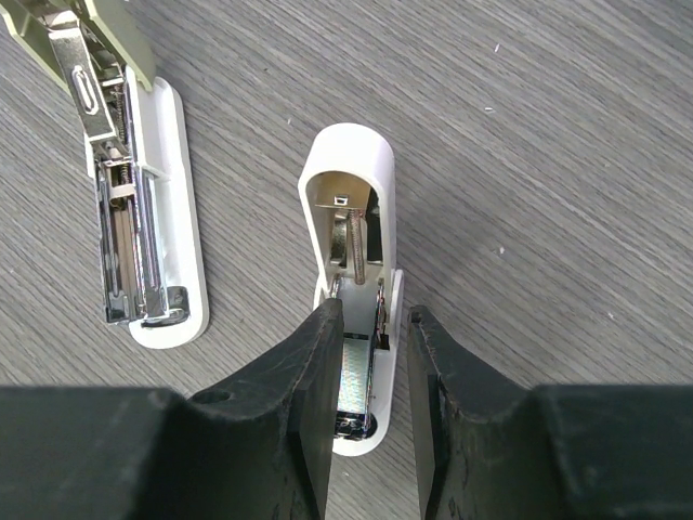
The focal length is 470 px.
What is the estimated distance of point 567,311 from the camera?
6.37 inches

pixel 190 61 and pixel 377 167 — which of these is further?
pixel 190 61

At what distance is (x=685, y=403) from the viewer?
0.032 metres

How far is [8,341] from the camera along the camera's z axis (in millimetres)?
199

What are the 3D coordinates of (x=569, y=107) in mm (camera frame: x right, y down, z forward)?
(84, -57, 169)

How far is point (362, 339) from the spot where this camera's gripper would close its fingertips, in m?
0.010

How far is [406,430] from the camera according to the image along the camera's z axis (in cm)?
16.8

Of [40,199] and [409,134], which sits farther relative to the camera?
[40,199]

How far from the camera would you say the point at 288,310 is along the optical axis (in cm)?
18.0

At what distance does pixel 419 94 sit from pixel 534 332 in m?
0.099

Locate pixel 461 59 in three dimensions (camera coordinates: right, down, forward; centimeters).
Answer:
(4.5, -7.8, 17.9)

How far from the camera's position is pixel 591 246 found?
0.534 feet

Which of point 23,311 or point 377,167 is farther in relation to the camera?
point 23,311

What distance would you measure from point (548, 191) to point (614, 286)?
0.042m

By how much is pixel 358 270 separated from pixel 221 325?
0.068m

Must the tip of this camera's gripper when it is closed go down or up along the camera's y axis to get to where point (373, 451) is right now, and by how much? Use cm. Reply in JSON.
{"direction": "down", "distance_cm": 5.2}

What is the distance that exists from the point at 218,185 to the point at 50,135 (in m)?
0.079

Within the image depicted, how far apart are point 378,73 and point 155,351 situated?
0.457 feet

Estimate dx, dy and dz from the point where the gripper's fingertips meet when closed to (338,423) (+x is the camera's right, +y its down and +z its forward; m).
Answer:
(-0.011, 0.036, 0.005)

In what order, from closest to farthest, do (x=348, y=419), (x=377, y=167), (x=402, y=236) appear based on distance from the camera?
(x=377, y=167), (x=348, y=419), (x=402, y=236)

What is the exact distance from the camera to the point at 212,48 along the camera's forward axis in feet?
0.647

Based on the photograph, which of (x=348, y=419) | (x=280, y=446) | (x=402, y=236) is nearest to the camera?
(x=280, y=446)

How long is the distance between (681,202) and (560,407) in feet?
0.547

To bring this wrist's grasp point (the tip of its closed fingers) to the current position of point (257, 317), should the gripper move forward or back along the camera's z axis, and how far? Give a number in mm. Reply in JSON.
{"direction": "forward", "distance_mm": 33}

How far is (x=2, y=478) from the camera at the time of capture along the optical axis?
0.033 m

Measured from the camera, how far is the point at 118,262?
167 millimetres

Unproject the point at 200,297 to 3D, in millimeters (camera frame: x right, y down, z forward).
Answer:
(-54, 14, 178)
